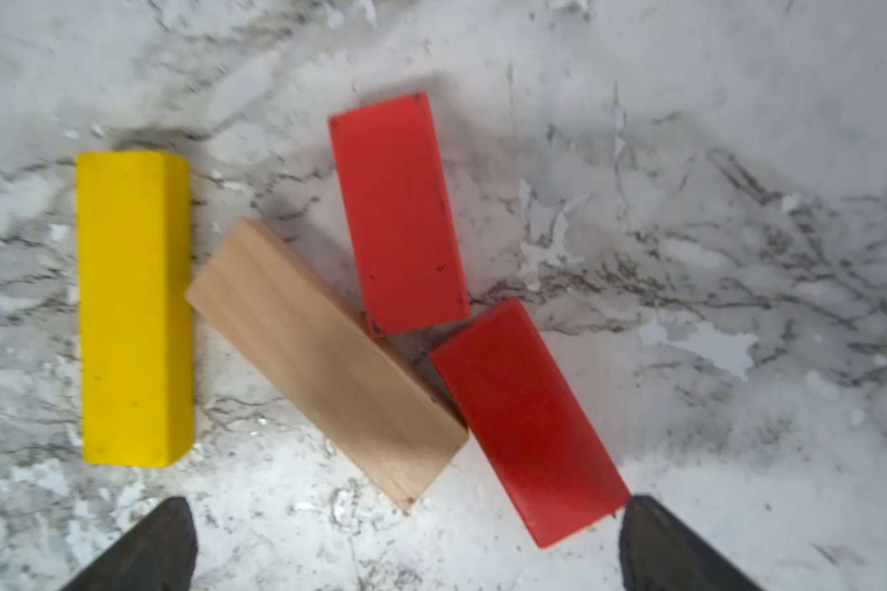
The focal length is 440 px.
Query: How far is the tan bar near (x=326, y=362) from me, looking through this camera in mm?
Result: 129
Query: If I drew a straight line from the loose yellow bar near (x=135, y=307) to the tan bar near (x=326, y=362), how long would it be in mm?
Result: 62
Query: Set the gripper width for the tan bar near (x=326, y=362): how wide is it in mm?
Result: 31
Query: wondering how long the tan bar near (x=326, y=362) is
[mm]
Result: 89
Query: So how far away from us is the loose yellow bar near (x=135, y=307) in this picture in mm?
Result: 134
